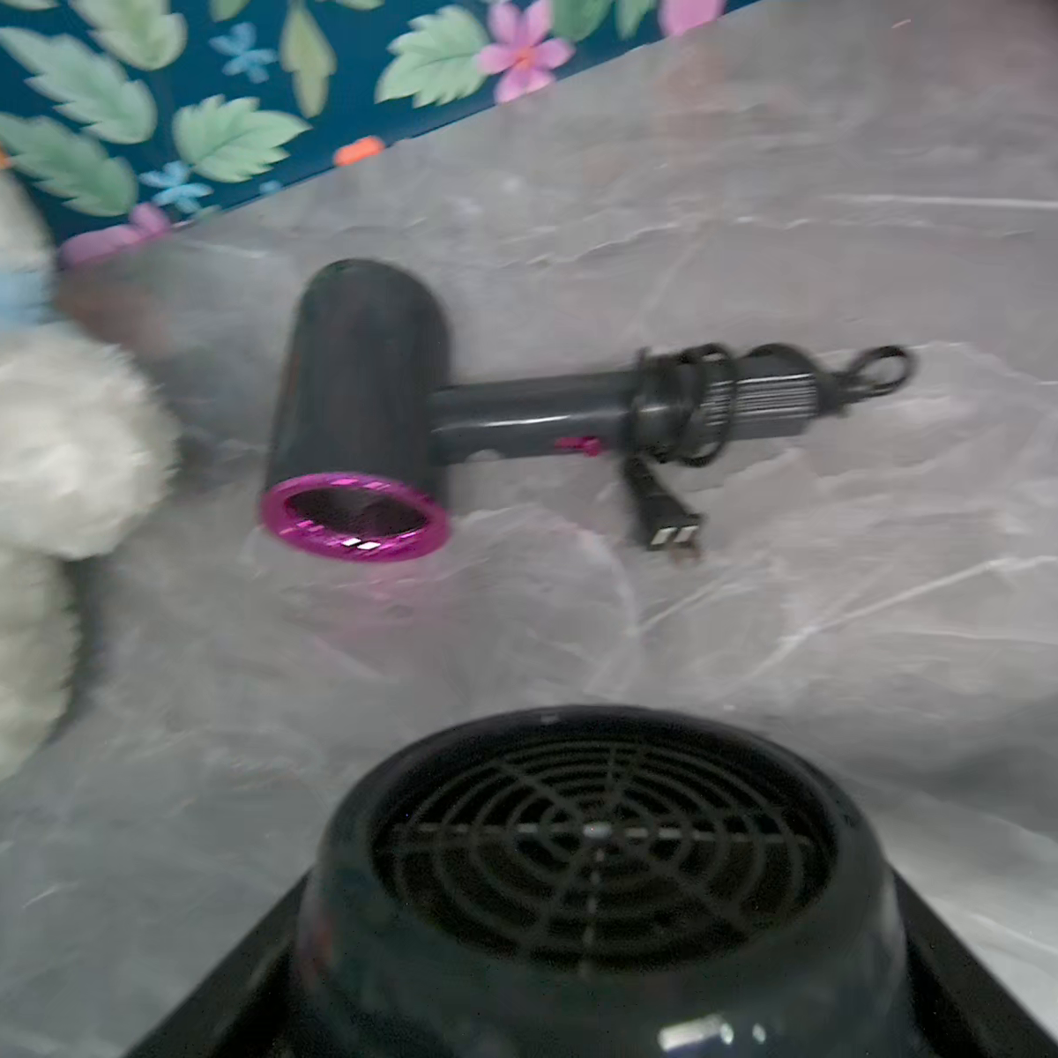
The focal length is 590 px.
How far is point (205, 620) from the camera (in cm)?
29.0
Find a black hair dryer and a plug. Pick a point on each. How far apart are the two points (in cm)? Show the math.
Black hair dryer: at (377, 420), depth ≈ 23.4 cm
Plug: at (666, 523), depth ≈ 25.1 cm
Gap in the image plane ≈ 12.1 cm
Depth gap = 25.1 - 23.4 = 1.7 cm
Straight-line distance = sqrt(gap in the image plane^2 + depth gap^2) = sqrt(12.1^2 + 1.7^2) = 12.2 cm
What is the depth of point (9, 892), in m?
0.256
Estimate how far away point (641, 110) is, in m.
0.379
